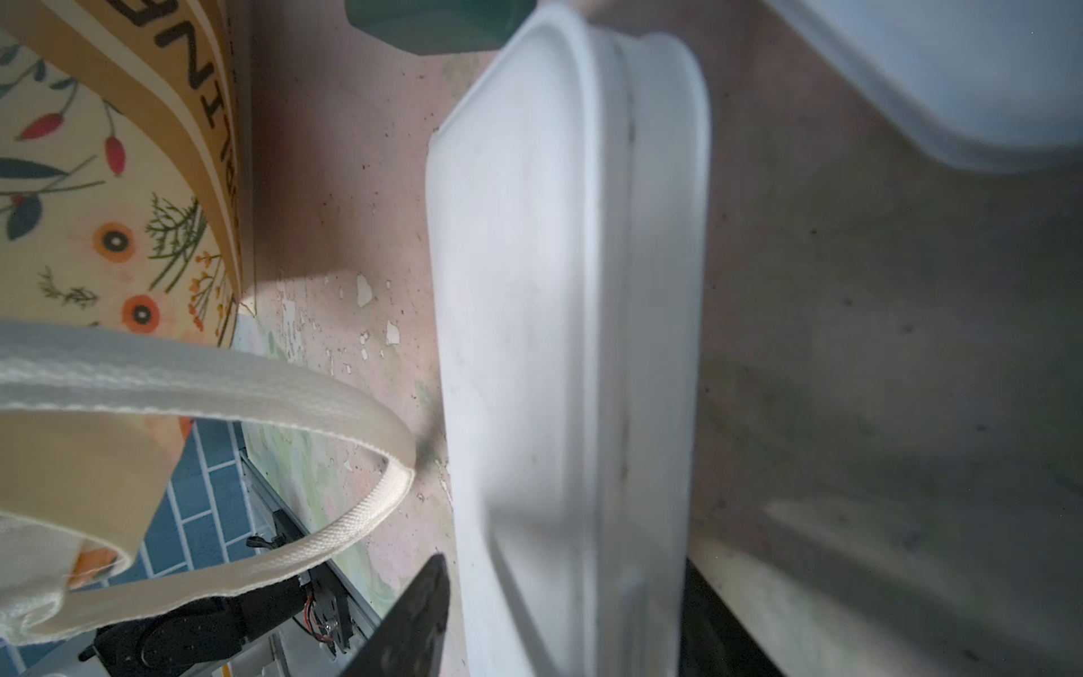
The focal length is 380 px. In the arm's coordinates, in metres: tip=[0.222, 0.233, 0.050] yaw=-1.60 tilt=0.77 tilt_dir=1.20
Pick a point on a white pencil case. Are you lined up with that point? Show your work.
White pencil case: at (528, 294)
Going straight down, the gripper lands at: (623, 499)
Error right in the picture ~ 0.003 m
Error up in the picture ~ 0.064 m
Picture right, in the arm's axes = (cos(yaw), sin(yaw)) = (cos(-1.60), sin(-1.60)) = (-0.029, -1.000)
Picture up, in the arm's axes = (-sin(yaw), cos(yaw)) = (1.000, -0.029)
Move = error right * picture right + error up * picture up = 0.003 * (-0.029, -1.000) + 0.064 * (1.000, -0.029) = (0.064, -0.005) m
New position = tip + move = (0.222, 0.233) + (0.064, -0.005) = (0.286, 0.228) m
Length of the move = sqrt(0.064**2 + (-0.005)**2) = 0.064 m
Lined up (within 0.02 m)? 0.064 >= 0.02, so no
